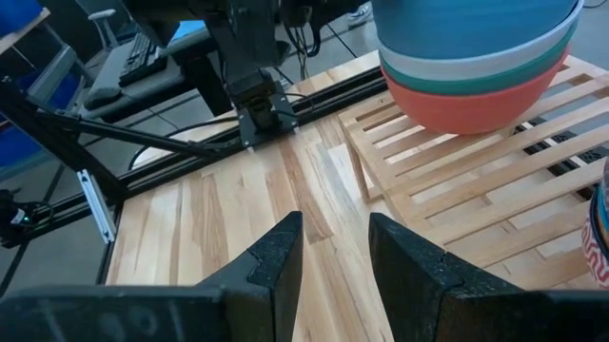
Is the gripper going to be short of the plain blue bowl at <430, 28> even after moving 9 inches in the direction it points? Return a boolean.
false
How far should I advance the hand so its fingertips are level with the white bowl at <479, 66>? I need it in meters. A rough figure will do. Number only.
0.13
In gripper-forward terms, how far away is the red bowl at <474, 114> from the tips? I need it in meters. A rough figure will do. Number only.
0.16
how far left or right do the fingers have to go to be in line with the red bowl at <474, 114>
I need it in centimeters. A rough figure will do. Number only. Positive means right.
+12
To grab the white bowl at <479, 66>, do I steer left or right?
right
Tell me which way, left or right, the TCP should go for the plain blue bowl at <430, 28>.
right
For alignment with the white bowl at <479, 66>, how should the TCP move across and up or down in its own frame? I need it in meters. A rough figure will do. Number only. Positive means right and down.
[+0.11, -0.05]
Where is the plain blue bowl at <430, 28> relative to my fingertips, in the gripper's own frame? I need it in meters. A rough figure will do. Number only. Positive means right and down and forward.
[+0.07, -0.08, +0.14]
